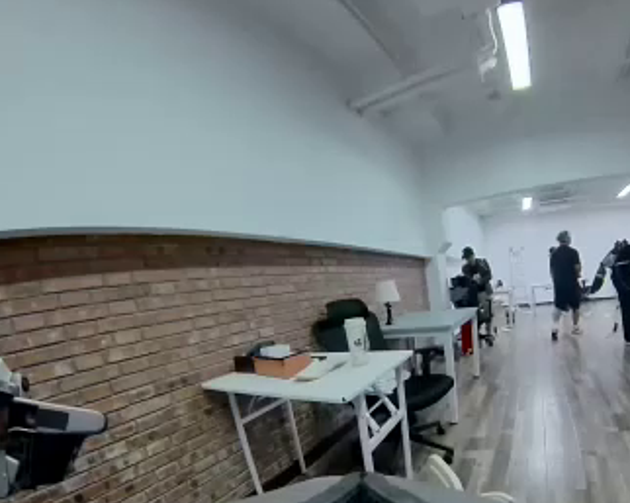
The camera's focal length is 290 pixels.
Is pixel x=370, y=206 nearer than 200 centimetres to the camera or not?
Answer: No
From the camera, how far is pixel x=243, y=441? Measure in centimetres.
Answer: 125.0 centimetres
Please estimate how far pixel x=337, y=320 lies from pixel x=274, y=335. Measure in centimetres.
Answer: 49.2 centimetres
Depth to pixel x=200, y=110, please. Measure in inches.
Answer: 58.1 inches
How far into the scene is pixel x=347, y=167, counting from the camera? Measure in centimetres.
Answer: 249.2 centimetres
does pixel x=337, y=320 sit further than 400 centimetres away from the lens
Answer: No
